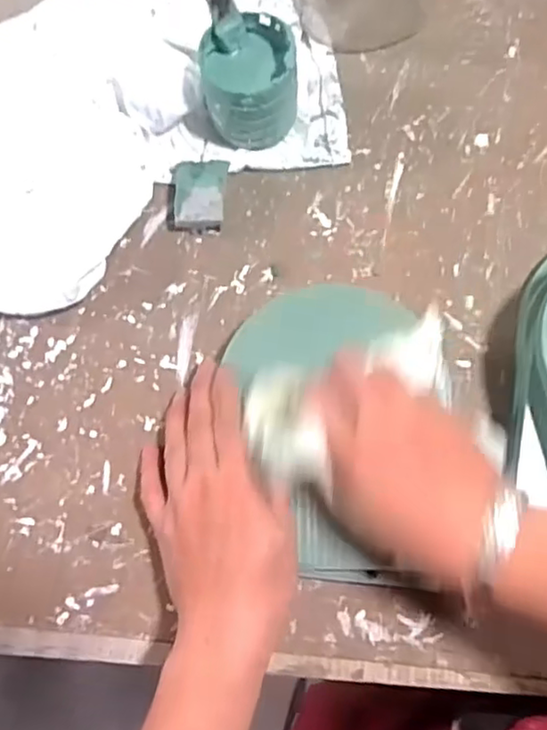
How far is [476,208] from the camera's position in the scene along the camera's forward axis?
445mm

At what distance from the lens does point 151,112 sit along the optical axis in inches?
17.11

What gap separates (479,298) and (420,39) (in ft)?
0.709

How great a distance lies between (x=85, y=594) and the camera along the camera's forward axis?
388 mm

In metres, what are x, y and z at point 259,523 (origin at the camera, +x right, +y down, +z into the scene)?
(-0.007, 0.082, 0.333)

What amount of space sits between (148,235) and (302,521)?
224mm

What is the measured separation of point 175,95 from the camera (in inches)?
17.22

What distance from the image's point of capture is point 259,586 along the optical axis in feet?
1.068

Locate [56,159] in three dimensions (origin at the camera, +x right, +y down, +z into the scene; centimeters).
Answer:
(-14.4, -13.6, 42.3)

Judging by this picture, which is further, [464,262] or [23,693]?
[23,693]

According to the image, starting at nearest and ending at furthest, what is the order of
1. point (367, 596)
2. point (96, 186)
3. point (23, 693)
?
point (367, 596), point (96, 186), point (23, 693)

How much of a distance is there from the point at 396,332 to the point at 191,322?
0.466ft

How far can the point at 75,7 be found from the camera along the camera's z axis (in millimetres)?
475

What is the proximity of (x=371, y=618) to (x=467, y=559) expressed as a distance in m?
0.114

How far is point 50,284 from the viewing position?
412mm

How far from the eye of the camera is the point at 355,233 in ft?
1.450

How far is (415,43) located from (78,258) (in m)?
0.305

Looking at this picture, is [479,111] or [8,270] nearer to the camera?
[8,270]

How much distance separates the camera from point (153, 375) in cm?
42.1

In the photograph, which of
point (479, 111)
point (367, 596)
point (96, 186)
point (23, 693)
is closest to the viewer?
point (367, 596)

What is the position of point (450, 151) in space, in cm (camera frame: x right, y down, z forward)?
(13.1, -15.8, 45.6)

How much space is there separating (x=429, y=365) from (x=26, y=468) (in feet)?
0.849

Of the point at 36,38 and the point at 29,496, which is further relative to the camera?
the point at 36,38
